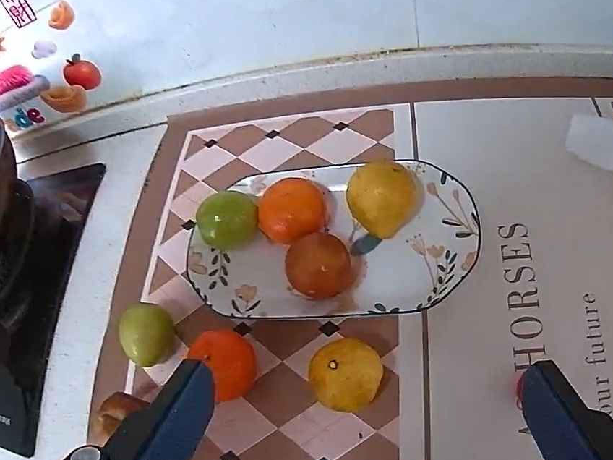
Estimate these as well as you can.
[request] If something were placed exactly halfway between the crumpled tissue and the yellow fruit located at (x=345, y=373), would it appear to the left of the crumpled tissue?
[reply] Yes.
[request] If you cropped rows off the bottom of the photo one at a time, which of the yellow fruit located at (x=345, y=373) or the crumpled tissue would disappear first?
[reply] The yellow fruit.
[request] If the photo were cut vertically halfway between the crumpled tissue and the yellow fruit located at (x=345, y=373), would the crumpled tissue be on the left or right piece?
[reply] Right.
